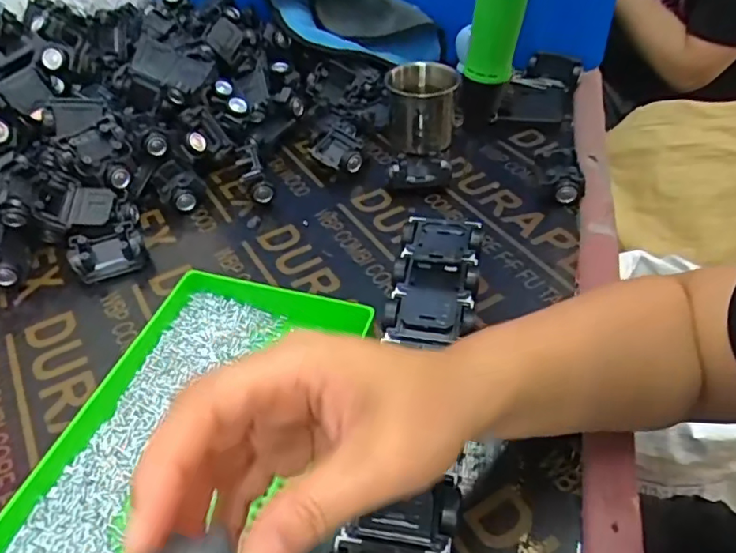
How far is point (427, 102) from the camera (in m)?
0.560
